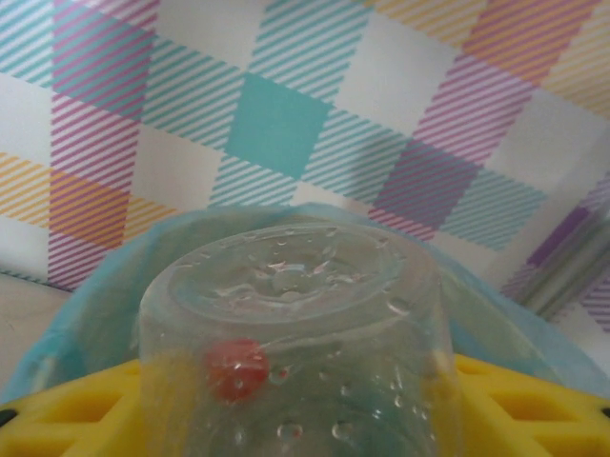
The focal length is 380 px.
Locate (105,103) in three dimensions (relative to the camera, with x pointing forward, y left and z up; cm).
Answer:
(37.1, 19.5, 12.7)

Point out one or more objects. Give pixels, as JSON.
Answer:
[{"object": "clear bottle", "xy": [295, 363]}]

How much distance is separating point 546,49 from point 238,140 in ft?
0.983

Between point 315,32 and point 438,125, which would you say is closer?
point 315,32

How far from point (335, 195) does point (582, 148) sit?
260 millimetres

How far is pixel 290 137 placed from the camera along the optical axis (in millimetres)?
386

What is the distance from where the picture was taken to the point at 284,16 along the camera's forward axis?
32.6cm

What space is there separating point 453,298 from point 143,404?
242mm

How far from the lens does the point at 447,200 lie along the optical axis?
42.2 centimetres

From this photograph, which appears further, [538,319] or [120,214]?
[120,214]

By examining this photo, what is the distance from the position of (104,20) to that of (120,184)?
0.164 meters

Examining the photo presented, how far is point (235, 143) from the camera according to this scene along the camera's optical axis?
0.391 m

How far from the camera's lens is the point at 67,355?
0.412 feet

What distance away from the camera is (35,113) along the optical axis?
1.241 ft

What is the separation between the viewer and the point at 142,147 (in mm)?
396

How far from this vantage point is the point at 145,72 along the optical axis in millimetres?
354

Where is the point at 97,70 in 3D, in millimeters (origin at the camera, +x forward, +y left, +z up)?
(354, 194, 152)
